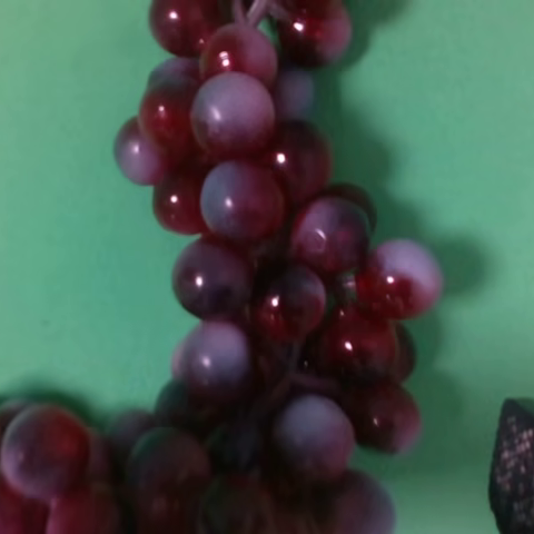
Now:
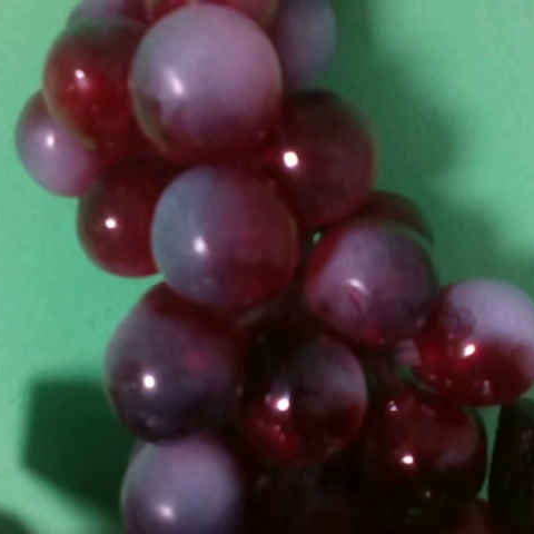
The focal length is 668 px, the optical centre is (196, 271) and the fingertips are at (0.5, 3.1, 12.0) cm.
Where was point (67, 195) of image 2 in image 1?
[146, 184]
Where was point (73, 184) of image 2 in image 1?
[150, 176]
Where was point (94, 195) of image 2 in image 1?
[163, 183]
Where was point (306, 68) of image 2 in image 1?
[293, 110]
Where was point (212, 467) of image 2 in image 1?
[232, 336]
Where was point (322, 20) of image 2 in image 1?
[304, 84]
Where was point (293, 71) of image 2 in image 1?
[284, 110]
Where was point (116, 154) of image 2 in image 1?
[178, 157]
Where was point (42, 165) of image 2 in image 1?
[131, 165]
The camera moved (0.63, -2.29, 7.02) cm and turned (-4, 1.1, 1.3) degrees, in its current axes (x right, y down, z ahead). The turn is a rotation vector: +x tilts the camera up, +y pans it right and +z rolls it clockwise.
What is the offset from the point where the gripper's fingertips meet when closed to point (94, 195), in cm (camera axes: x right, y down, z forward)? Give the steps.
Match in image 1: (163, 183)
Lens distortion: small
Without the rotation = (163, 183) rotated by (4, -1.1, -1.3) degrees = (147, 136)
Parallax in y = 136 - 195 = -59 px
Pixels from centre = 136 - 271 = -135 px
Depth = (focal length · move down - pixels from centre · move ahead) / parallax = (668 · (-2.29) - (-135) · 7.02) / (-59) = (-1529.72 - (-947.7)) / (-59) = -582.02 / (-59) = 9.9 cm
Right of the camera = (x - centre x) · depth / focal length = (94 - 196) · 9.9 / 668 = -1.5 cm
Down from the camera = (y - centre y) · depth / focal length = (195 - 271) · 9.9 / 668 = -1.1 cm
From the fingertips = (right, down, depth) - fingertips = (-1.5, -1.1, 9.9) - (0.5, 3.1, 12.0) = (-2.0, -4.2, -2.1) cm
Would the fingertips close on that exact spot? no
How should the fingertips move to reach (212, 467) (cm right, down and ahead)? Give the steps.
Match in image 1: (232, 336)
Lens distortion: small
Without the rotation = (232, 336) rotated by (4, -1.1, -1.3) degrees = (220, 288)
Parallax in y = 288 - 467 = -179 px
Pixels from centre = 288 - 271 = 17 px
Depth = (focal length · move down - pixels from centre · move ahead) / parallax = (668 · (-2.29) - 17 · 7.02) / (-179) = (-1529.72 - 119.34) / (-179) = -1649.06 / (-179) = 9.2 cm
Right of the camera = (x - centre x) · depth / focal length = (212 - 196) · 9.2 / 668 = 0.2 cm
Down from the camera = (y - centre y) · depth / focal length = (467 - 271) · 9.2 / 668 = 2.7 cm
From the fingertips = (right, down, depth) - fingertips = (0.2, 2.7, 9.2) - (0.5, 3.1, 12.0) = (-0.3, -0.4, -2.8) cm
Would the fingertips close on that exact spot? maybe
